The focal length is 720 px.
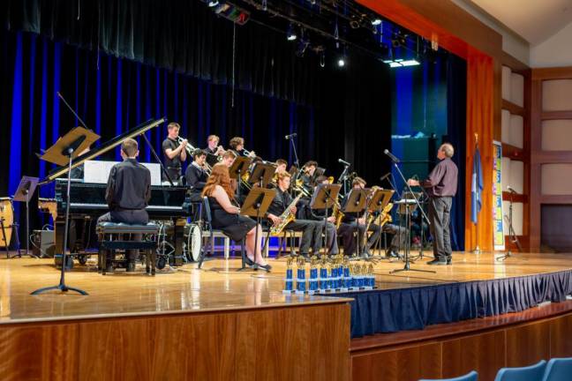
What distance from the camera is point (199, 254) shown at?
955cm

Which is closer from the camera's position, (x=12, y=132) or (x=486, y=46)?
(x=12, y=132)

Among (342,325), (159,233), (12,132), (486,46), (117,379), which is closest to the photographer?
(117,379)

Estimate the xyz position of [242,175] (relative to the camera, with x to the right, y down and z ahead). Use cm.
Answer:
(-55, -19, 898)

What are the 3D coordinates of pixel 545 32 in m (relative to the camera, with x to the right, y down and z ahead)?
(5.67, -3.45, 15.64)

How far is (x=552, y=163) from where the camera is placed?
52.0 ft

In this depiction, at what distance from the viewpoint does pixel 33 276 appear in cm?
666

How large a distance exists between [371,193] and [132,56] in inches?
171

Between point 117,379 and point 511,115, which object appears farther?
point 511,115

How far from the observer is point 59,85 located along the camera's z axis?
11164 mm

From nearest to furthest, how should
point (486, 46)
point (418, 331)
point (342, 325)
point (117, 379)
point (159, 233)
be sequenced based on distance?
point (117, 379) → point (342, 325) → point (418, 331) → point (159, 233) → point (486, 46)

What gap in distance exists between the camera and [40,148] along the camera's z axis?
11.0m

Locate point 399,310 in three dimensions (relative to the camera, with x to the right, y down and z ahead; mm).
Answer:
(958, 1018, 6062)

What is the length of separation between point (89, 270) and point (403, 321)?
3410mm

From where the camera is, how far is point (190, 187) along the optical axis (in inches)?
329

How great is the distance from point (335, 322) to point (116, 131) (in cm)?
790

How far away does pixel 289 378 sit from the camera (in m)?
4.81

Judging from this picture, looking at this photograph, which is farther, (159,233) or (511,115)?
(511,115)

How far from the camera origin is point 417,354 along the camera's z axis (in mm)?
5750

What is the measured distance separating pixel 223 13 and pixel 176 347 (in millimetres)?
6604

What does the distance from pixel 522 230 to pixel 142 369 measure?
1348 centimetres

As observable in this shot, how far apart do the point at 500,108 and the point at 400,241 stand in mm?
5138

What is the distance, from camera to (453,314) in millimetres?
6660
